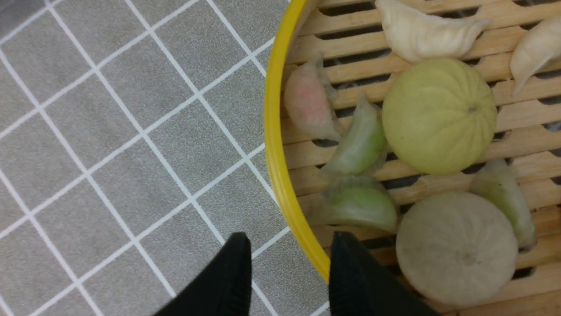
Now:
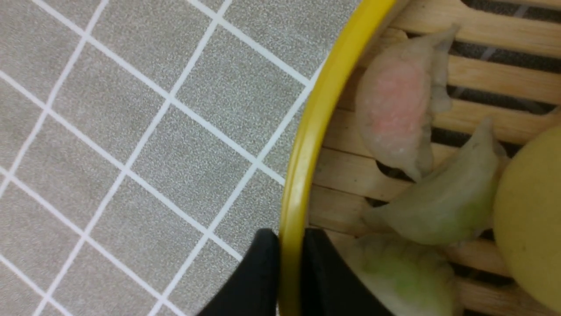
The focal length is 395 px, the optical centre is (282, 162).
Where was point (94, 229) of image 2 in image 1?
[97, 171]
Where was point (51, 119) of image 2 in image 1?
[95, 77]
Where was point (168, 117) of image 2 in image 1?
[191, 107]
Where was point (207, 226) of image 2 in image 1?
[192, 193]
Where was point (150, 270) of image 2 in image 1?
[133, 215]
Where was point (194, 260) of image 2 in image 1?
[173, 216]
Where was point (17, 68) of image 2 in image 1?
[83, 31]
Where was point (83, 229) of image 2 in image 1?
[87, 168]
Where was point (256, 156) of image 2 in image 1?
[246, 154]
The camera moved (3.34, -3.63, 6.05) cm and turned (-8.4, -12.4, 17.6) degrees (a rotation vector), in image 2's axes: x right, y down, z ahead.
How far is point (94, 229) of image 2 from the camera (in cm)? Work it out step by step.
Same point in image 1: (97, 171)
Lens distortion: small
Corrected for the turn = (97, 171) rotated by (8.4, 12.4, -17.6) degrees = (194, 154)
Disparity in x = 194 - 94 = 100 px
Pixels from centre = 194 - 282 = -88 px
Depth = (focal length · move right - pixels from centre · move ahead) / disparity = (395 · 3.34 - (-88) · 6.05) / 100 = (1319.3 - (-532.4)) / 100 = 1851.7 / 100 = 18.5 cm
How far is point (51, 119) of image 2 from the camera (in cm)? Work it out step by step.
Same point in image 1: (95, 77)
Lens distortion: small
Corrected for the turn = (95, 77) rotated by (8.4, 12.4, -17.6) degrees = (162, 70)
Disparity in x = 162 - 51 = 111 px
Pixels from centre = 162 - 282 = -120 px
Depth = (focal length · move right - pixels from centre · move ahead) / disparity = (395 · 3.34 - (-120) · 6.05) / 111 = (1319.3 - (-726)) / 111 = 2045.3 / 111 = 18.4 cm
